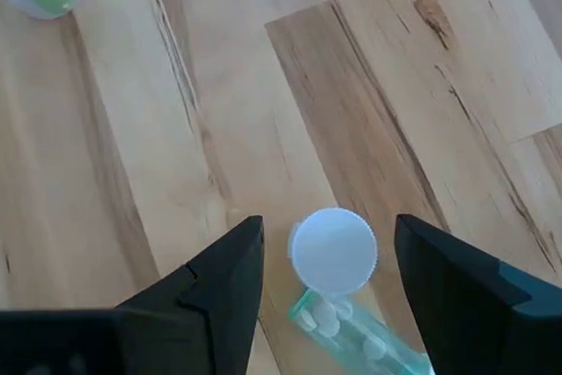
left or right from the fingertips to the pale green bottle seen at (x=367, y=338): right
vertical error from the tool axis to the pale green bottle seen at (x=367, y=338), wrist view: down 0.071 m
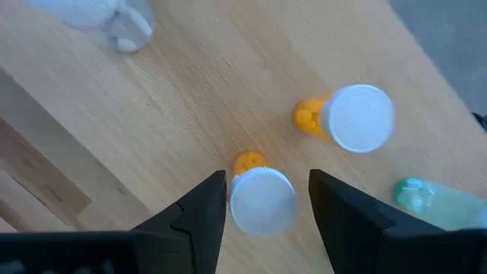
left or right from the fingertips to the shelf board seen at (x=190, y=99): left
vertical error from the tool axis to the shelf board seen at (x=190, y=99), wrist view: up 0.026 m
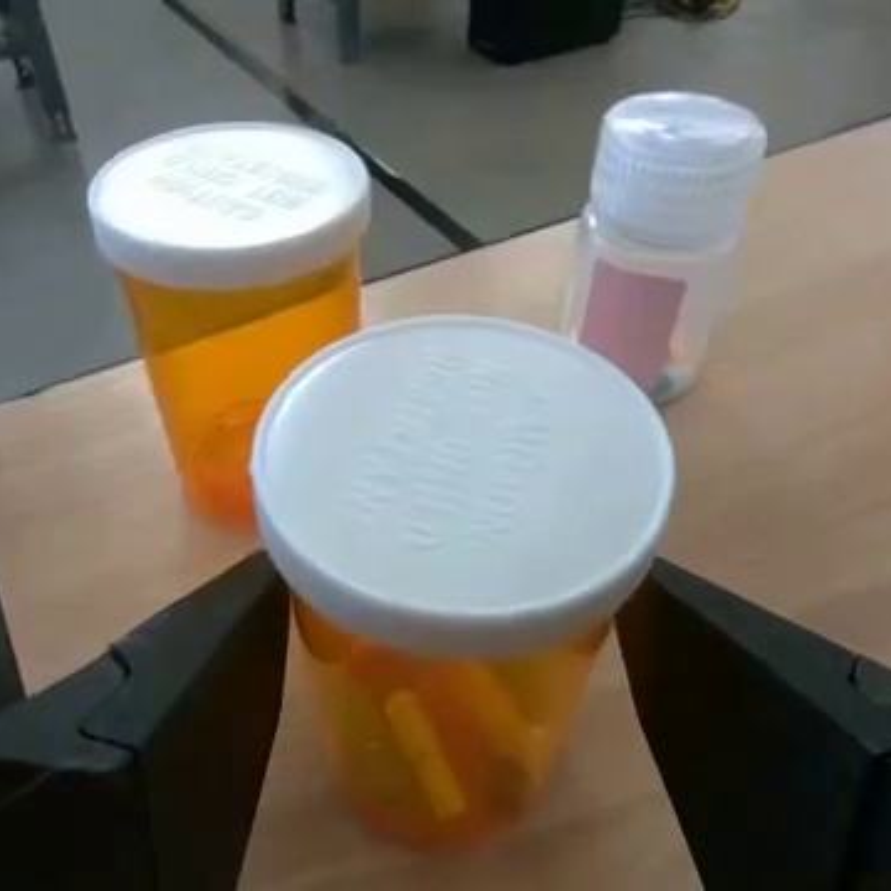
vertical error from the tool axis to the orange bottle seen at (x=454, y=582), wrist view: up 0.017 m
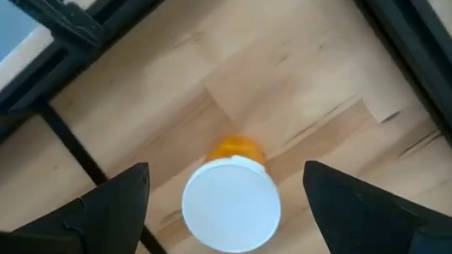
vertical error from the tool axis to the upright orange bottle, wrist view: down 0.021 m
